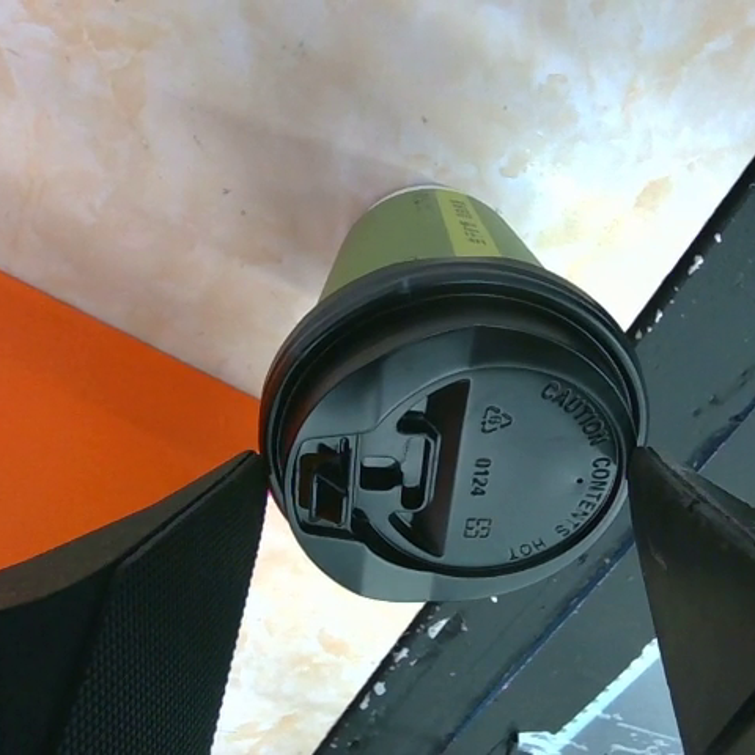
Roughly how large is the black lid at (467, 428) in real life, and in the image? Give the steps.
Physical span ≈ 8.1 cm
Edges: (263, 437), (645, 421)
Apparent span = √((645 − 263)² + (437 − 421)²) = 382 px
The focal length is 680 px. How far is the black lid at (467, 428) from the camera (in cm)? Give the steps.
Distance from the camera = focal length × physical span / apparent span = 680 × 8.1 / 382 = 14.4 cm
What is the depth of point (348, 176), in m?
0.232
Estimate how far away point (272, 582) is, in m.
0.335
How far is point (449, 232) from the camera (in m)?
0.166
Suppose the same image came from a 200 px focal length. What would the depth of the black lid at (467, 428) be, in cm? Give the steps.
Distance from the camera = focal length × physical span / apparent span = 200 × 8.1 / 382 = 4.2 cm
